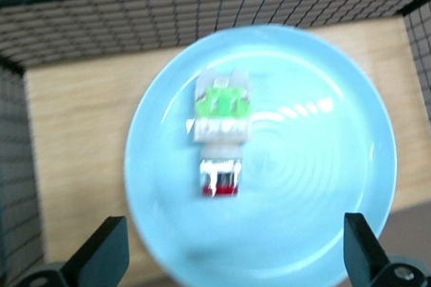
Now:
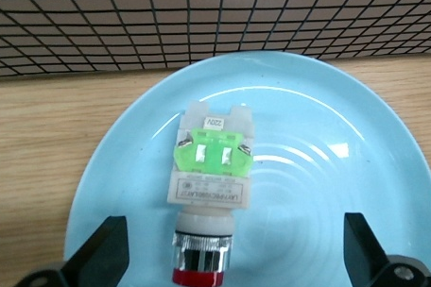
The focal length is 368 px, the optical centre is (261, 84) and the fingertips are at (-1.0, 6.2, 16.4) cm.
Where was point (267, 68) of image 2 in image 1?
[256, 39]
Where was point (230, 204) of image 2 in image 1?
[238, 138]
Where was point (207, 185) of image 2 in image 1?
[221, 127]
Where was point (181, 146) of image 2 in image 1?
[199, 101]
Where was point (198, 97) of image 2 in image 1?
[206, 64]
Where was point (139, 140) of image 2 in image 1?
[165, 100]
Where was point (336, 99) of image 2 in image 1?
[312, 58]
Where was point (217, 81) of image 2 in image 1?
[219, 52]
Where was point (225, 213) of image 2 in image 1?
[235, 146]
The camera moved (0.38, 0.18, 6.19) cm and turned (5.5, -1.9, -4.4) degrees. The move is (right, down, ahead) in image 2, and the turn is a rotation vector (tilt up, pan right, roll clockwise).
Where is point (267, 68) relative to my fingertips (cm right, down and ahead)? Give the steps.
Same point in image 1: (256, 39)
Lens distortion: small
Corrected for the turn = (256, 39) rotated by (-5.5, 1.9, 4.4) degrees = (270, 75)
Parallax in y = 75 - 68 = 7 px, too small to triangulate
Depth ≈ 20.3 cm
Right of the camera = (x - centre x) × depth / focal length = (267 - 261) × 20.3 / 368 = 0.3 cm
Down from the camera = (y - centre y) × depth / focal length = (68 - 84) × 20.3 / 368 = -0.9 cm
Offset = (right, down, depth) - fingertips = (0.3, -0.9, 20.3) - (-1.0, 6.2, 16.4) = (1.3, -7.1, 3.9) cm
Between the fingers? no
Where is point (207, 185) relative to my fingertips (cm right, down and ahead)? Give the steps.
Same point in image 1: (221, 127)
Lens distortion: small
Corrected for the turn = (221, 127) rotated by (-5.5, 1.9, 4.4) degrees = (228, 160)
Parallax in y = 160 - 185 = -25 px
Pixels from centre = 160 - 84 = 76 px
Depth = (focal length × move down - pixels from centre × move ahead) / parallax = (368 × 0.18 - 76 × 6.19) / (-25) = (66.24 - 470.44) / (-25) = -404.2 / (-25) = 16.2 cm
Right of the camera = (x - centre x) × depth / focal length = (207 - 261) × 16.2 / 368 = -2.4 cm
Down from the camera = (y - centre y) × depth / focal length = (185 - 84) × 16.2 / 368 = 4.4 cm
Offset = (right, down, depth) - fingertips = (-2.4, 4.4, 16.2) - (-1.0, 6.2, 16.4) = (-1.4, -1.8, -0.2) cm
Between the fingers? maybe
